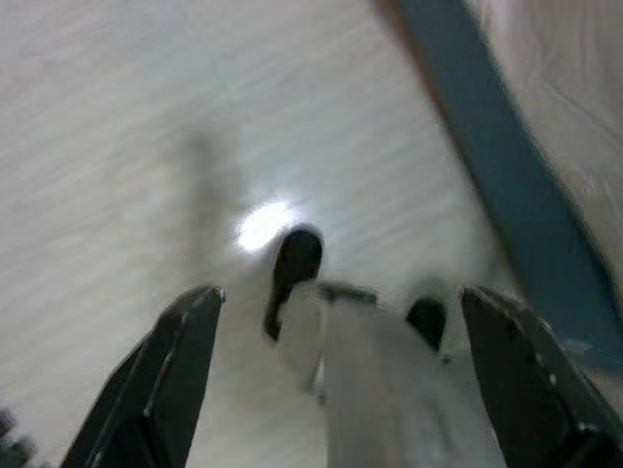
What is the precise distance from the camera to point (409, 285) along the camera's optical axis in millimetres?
725

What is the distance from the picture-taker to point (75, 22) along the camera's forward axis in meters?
0.67

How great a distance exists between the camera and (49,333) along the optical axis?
68.3 cm

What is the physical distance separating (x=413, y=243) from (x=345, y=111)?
257mm

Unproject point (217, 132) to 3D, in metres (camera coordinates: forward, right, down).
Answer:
(0.680, -0.156, -0.168)

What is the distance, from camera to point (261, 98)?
684mm

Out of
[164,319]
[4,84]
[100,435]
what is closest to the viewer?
[100,435]

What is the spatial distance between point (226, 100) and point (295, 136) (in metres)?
0.13

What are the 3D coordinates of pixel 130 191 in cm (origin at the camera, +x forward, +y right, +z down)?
(68.4, -30.2, -7.2)

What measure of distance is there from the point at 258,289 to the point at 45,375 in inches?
15.20

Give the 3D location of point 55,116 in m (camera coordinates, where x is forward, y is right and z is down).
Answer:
(0.671, -0.420, -0.193)

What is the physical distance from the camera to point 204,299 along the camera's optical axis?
101 mm

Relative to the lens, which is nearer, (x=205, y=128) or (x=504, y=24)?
(x=504, y=24)

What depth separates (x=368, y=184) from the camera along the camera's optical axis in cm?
70.2

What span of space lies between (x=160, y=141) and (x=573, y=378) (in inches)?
27.51

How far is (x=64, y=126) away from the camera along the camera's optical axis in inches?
26.47

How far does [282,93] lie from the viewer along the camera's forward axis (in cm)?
68.7

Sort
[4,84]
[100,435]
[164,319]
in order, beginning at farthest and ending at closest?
[4,84] > [164,319] > [100,435]

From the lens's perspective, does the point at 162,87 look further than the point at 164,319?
Yes

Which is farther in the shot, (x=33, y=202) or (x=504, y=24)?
(x=33, y=202)

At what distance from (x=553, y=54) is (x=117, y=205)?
0.65 meters

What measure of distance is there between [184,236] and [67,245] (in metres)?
0.20

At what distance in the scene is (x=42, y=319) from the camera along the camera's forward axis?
680mm
